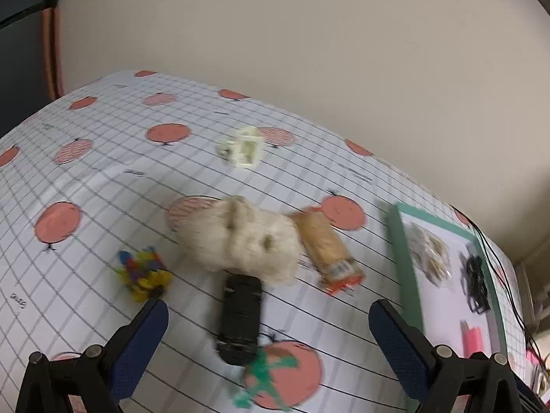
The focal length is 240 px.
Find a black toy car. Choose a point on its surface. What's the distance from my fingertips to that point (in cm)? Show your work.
Where the fingertips would meet: pixel (266, 295), depth ≈ 13.1 cm
Black toy car: pixel (239, 329), depth ≈ 16.4 cm
Forward = object depth - fingertip depth = 16.4 - 13.1 = 3.3 cm
Right of the fingertips ≈ -2.0 cm
Down from the fingertips ≈ 3.5 cm
Total distance = sqrt(forward^2 + right^2 + down^2) = sqrt(3.3^2 + (-2.0)^2 + 3.5^2) = 5.2 cm
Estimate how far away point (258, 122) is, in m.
0.396
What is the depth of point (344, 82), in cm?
39.0
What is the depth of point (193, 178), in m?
0.277
